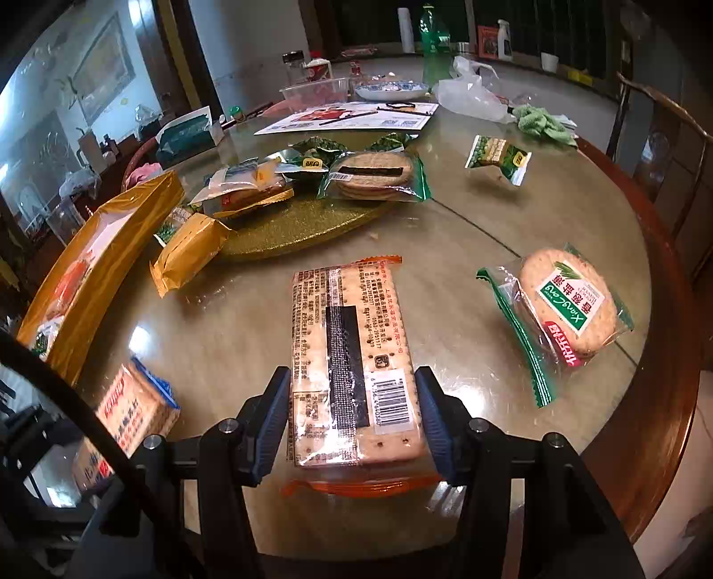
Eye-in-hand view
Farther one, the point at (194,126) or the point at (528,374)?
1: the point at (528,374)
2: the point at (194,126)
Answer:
2
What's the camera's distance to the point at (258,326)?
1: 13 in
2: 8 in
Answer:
2
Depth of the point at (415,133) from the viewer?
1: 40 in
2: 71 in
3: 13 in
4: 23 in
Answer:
3
